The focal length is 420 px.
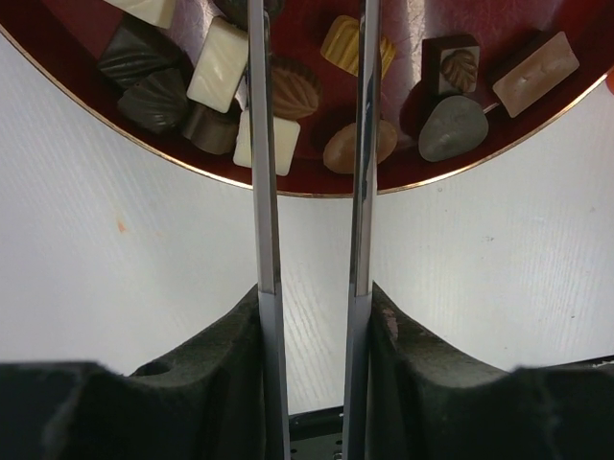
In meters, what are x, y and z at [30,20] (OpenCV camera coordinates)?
(-0.109, -0.083, 0.166)

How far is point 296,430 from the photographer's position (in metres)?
0.353

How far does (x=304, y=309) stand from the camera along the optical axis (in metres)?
0.280

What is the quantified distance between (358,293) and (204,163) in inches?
4.21

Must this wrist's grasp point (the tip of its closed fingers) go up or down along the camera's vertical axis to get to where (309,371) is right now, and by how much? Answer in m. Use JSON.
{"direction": "down", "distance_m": 0.089}

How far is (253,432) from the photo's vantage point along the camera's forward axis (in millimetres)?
78

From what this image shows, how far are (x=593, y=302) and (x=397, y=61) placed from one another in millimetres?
235

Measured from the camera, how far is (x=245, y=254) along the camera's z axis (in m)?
0.254

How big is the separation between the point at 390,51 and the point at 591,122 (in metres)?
0.132

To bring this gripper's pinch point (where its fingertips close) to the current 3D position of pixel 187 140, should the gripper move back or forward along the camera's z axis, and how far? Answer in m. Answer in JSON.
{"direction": "forward", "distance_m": 0.043}

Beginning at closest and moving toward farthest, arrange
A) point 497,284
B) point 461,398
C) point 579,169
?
point 461,398
point 579,169
point 497,284

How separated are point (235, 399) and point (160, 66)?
156mm

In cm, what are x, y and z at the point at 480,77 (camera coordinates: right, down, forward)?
(8.3, -7.3, 19.6)

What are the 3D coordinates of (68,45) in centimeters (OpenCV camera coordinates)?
(-10.0, -7.8, 17.7)

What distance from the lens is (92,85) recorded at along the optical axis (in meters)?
0.178

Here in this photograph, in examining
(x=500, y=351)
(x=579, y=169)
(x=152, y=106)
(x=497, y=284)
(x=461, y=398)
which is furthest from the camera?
(x=500, y=351)

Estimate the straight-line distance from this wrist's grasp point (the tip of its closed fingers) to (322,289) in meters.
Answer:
0.125

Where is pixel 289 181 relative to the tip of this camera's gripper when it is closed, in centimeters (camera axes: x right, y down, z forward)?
(-1.2, -4.3, 5.5)

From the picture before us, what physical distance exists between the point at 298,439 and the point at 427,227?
0.734 feet

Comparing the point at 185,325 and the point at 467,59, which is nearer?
the point at 467,59

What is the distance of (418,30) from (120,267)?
0.211m

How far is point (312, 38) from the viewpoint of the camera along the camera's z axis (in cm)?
18.6

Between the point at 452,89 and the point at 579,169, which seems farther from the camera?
the point at 579,169

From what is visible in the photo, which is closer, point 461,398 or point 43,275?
point 461,398

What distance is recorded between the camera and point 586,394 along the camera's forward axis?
0.032 meters

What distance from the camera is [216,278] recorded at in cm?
26.2

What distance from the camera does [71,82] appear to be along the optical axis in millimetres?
172
